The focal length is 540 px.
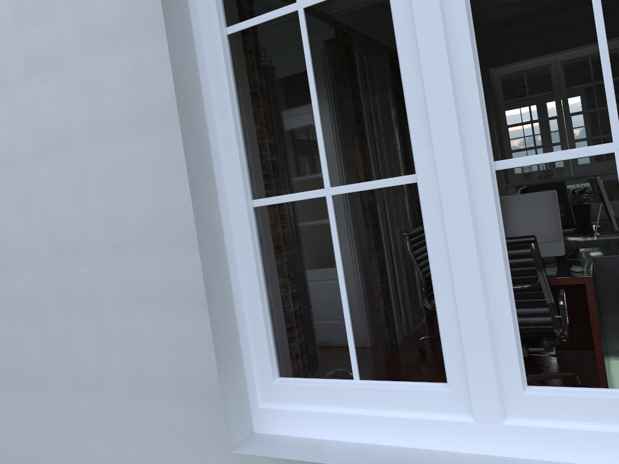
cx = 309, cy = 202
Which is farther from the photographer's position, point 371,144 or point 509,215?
point 371,144

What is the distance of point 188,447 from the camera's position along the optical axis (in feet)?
6.63

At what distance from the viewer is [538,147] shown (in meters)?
6.73

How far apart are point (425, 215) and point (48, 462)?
2.16m

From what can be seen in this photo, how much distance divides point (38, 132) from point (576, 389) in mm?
2200

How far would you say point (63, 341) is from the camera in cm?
233

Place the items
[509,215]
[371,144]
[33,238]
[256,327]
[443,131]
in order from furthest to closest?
[371,144] → [509,215] → [33,238] → [256,327] → [443,131]

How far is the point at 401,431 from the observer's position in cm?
146

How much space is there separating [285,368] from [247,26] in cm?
221

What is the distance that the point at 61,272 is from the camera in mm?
2300

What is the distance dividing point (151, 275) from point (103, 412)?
2.24ft

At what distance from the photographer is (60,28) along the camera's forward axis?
219cm

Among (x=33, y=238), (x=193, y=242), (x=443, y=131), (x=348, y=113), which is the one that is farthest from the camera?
(x=348, y=113)

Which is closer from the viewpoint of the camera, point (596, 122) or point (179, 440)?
point (179, 440)

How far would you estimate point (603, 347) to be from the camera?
3094 millimetres

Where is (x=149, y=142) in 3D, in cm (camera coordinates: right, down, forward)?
(-60, -22, 200)

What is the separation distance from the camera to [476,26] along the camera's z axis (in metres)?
5.91

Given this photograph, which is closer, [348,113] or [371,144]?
[348,113]

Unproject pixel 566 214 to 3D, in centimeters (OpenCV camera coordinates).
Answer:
(231, 11, 482)

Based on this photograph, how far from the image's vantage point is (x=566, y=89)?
6541 millimetres

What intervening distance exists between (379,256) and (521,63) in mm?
3823

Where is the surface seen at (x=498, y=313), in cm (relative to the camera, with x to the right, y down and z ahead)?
(47, 28, 133)

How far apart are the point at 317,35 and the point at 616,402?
4070mm
